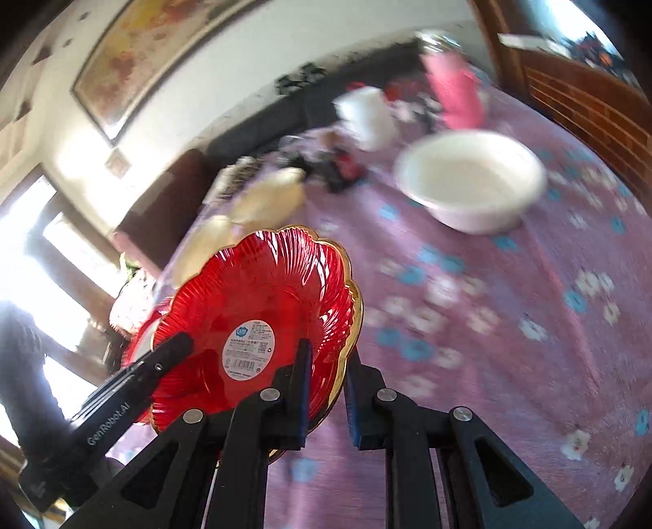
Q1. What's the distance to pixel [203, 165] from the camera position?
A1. 167 centimetres

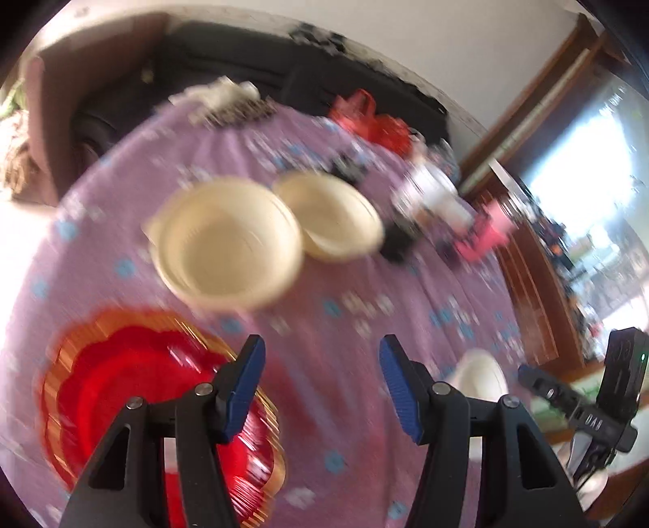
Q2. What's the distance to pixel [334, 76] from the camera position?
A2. 102 centimetres

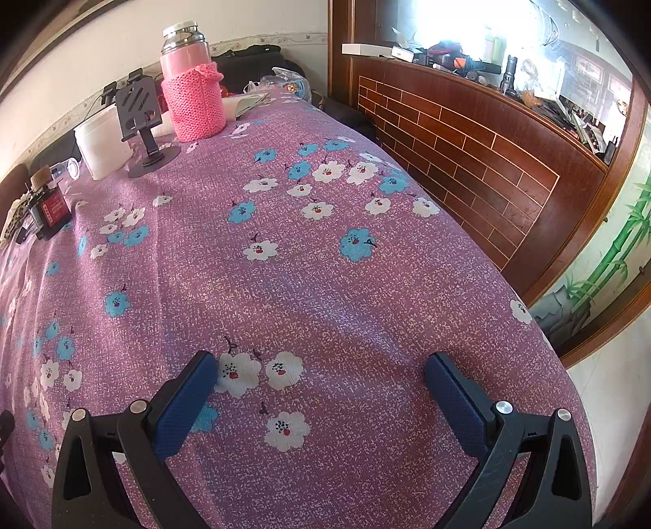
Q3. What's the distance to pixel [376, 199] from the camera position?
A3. 17 centimetres

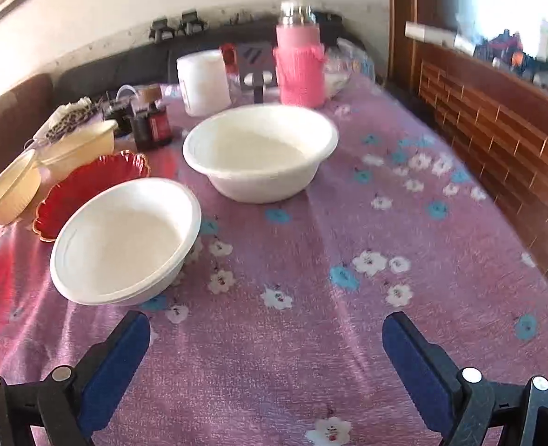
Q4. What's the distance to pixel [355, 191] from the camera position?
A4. 29 centimetres

